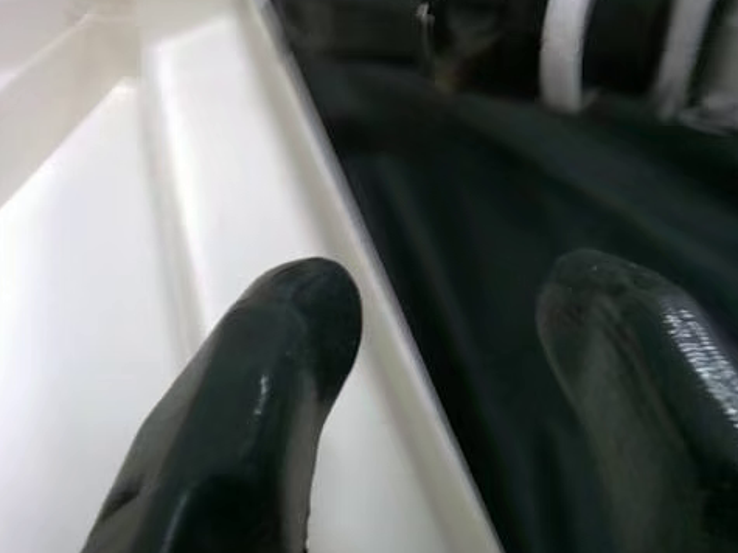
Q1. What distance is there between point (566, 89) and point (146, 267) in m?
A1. 0.132 m.

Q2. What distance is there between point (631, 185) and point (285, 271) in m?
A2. 0.177 m.

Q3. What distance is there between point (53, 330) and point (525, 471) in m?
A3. 0.133 m.

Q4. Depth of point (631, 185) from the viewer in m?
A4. 0.228 m.

